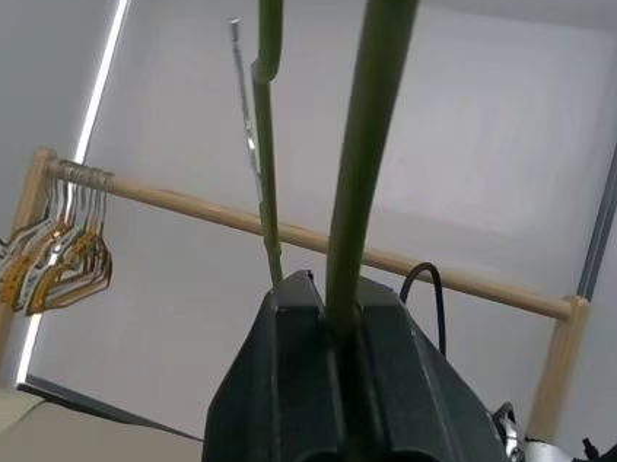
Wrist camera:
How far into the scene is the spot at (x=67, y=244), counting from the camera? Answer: The depth is 0.752m.
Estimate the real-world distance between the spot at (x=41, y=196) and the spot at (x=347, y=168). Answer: 0.803m or so.
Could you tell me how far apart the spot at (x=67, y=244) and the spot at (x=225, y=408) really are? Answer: approx 0.755m
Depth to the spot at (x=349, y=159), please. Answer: Estimated at 0.063m.
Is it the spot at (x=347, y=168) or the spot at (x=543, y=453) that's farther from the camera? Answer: The spot at (x=543, y=453) is further away.
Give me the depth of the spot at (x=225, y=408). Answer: Close to 0.066m.
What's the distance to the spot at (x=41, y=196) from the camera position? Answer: The spot at (x=41, y=196) sits about 0.773m away.
